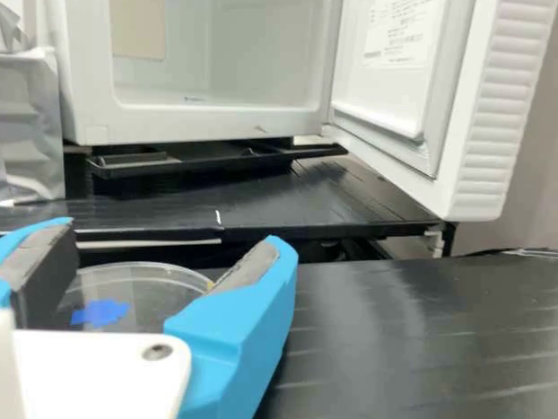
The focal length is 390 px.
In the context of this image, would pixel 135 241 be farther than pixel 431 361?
Yes

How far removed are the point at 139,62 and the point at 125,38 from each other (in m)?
0.039

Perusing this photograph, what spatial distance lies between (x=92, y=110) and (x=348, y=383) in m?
0.308

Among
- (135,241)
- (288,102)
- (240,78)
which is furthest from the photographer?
(240,78)

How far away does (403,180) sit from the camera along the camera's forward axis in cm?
28.8

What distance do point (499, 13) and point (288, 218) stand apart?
19.1 cm

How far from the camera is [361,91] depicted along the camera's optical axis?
1.285ft

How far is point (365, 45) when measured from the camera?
1.273ft

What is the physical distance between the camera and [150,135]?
38.1cm

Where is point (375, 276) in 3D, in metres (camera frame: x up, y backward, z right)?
(-0.039, -0.223, 0.055)

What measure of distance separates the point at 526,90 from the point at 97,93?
317 millimetres

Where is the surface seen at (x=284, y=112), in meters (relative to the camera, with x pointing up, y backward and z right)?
(0.121, -0.488, 0.007)

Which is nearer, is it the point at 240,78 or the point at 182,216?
the point at 182,216

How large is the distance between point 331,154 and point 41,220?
1.078 feet

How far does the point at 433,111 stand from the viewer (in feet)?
0.777

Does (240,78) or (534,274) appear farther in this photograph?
(240,78)

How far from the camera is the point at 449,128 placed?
0.754ft

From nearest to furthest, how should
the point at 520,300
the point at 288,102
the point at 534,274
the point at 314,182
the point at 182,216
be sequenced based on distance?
the point at 520,300, the point at 534,274, the point at 182,216, the point at 314,182, the point at 288,102

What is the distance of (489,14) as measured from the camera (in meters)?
0.197

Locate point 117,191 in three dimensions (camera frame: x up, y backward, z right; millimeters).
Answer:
(16, -359, -147)

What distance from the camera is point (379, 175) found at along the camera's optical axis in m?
0.463

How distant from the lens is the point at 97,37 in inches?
12.97

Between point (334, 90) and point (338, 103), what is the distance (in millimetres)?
45
